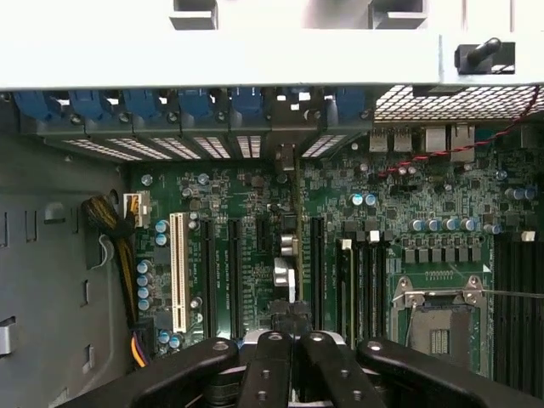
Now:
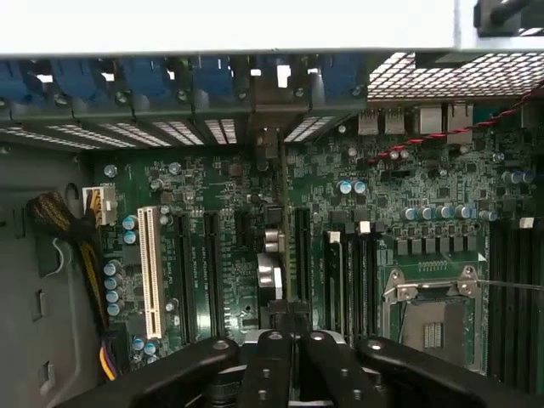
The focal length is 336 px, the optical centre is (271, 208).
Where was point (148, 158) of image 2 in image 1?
[180, 169]
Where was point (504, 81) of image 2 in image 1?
[500, 106]
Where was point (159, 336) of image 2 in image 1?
[184, 330]
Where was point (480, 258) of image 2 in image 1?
[485, 269]
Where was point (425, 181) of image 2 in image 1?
[432, 195]
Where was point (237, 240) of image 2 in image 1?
[257, 245]
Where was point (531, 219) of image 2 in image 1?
[533, 233]
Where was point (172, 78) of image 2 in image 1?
[213, 102]
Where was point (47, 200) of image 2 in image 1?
[98, 201]
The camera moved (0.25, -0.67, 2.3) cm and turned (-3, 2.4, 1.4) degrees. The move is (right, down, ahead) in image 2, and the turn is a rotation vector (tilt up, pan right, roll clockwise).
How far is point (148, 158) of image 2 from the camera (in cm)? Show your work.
Match in image 1: (180, 169)
Lens distortion: small
Corrected for the turn = (180, 169) rotated by (3, -2.4, -1.4) degrees = (163, 153)
Parallax in x = 163 - 148 = 15 px
Pixels from centre = 163 - 271 = -108 px
Depth = (focal length * move right - pixels from centre * move ahead) / parallax = (336 * 0.25 - (-108) * 2.3) / 15 = (84 - (-248.4)) / 15 = 332.4 / 15 = 22.2 cm
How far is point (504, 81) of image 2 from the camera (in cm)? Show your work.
Match in image 1: (500, 106)
Lens distortion: small
Corrected for the turn = (500, 106) rotated by (3, -2.4, -1.4) degrees = (481, 84)
Parallax in x = 481 - 504 = -23 px
Pixels from centre = 481 - 271 = 210 px
Depth = (focal length * move right - pixels from centre * move ahead) / parallax = (336 * 0.25 - 210 * 2.3) / (-23) = (84 - 483) / (-23) = -399 / (-23) = 17.3 cm
